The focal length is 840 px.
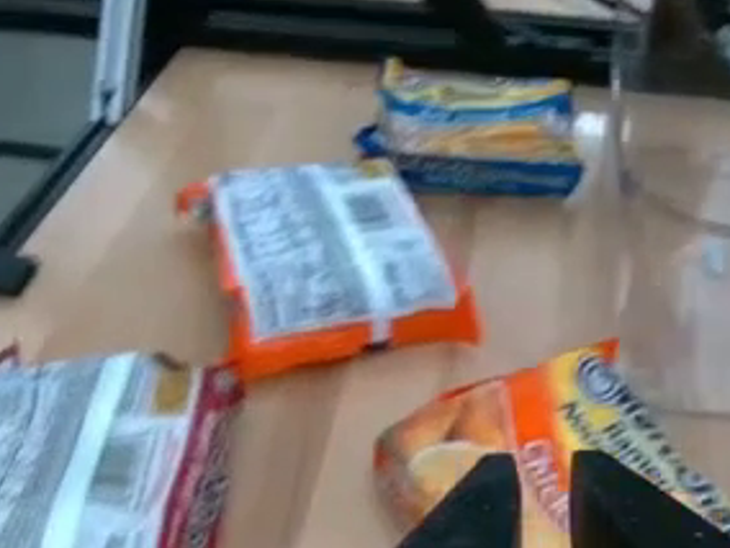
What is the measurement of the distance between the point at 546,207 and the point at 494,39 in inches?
6.39

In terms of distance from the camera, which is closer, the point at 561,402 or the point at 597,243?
the point at 561,402

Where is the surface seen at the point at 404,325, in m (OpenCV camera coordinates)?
(0.019, 0.023, 0.375)

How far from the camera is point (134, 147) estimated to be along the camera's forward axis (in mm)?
525

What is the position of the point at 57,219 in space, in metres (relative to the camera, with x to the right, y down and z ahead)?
(-0.162, -0.028, 0.469)

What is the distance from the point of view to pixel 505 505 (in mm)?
84

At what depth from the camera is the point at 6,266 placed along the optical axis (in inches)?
16.82

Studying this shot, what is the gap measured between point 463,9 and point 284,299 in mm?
290

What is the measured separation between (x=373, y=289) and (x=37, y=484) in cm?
15.7

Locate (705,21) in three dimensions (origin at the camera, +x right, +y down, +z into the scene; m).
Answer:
(0.201, -0.148, 0.482)

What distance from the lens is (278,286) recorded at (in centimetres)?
37.6

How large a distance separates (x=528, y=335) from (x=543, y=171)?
11.7 centimetres

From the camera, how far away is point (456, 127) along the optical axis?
484 mm

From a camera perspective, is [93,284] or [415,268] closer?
[415,268]

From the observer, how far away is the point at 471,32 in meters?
0.575

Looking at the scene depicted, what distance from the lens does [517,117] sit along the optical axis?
49.3 cm

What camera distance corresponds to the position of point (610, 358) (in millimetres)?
335

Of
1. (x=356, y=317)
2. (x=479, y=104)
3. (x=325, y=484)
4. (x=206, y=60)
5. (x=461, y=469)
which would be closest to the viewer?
(x=461, y=469)

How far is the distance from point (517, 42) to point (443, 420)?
0.352 metres

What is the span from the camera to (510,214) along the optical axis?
0.463 metres

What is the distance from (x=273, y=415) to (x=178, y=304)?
0.088m

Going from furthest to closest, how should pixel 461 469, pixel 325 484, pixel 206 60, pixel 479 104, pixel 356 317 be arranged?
pixel 206 60
pixel 479 104
pixel 356 317
pixel 325 484
pixel 461 469
